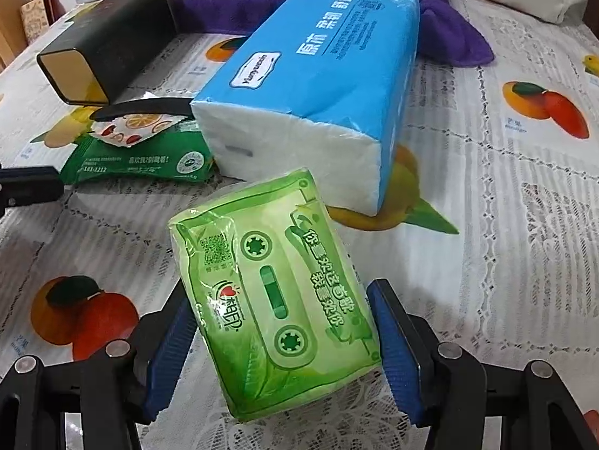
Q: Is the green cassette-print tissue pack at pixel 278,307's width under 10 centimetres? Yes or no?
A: Yes
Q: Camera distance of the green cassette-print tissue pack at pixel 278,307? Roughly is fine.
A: The distance between the lens and the green cassette-print tissue pack at pixel 278,307 is 0.10 metres.
